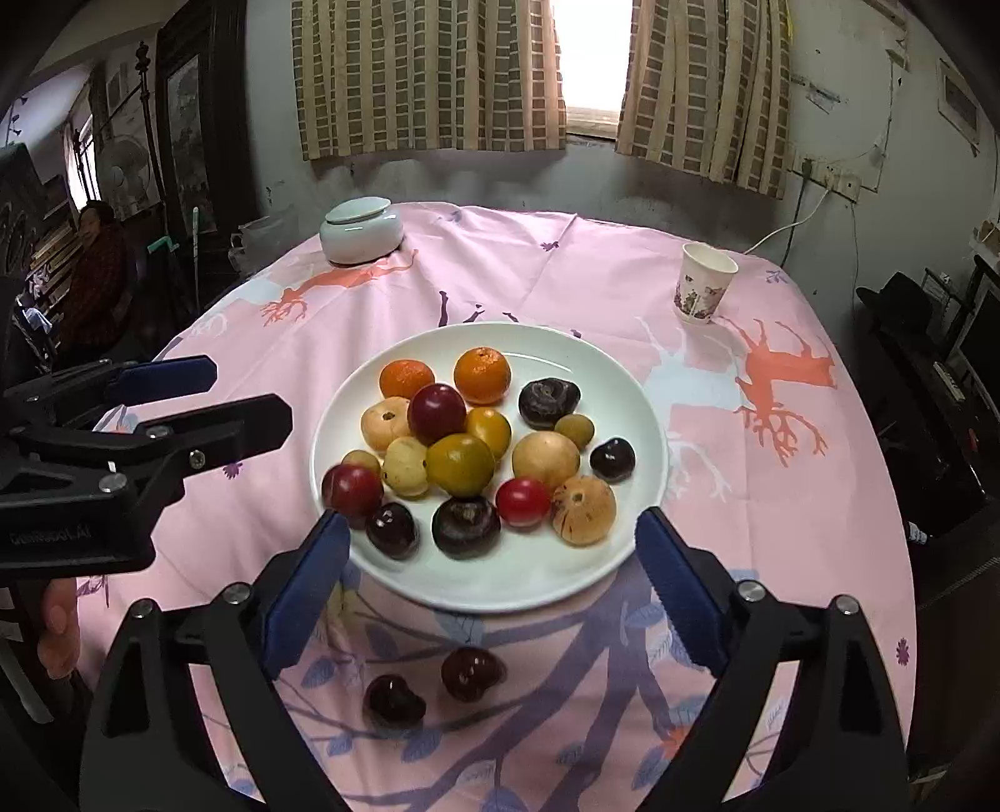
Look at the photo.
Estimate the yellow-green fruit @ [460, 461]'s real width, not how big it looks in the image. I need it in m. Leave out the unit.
0.040
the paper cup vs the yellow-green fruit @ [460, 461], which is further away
paper cup
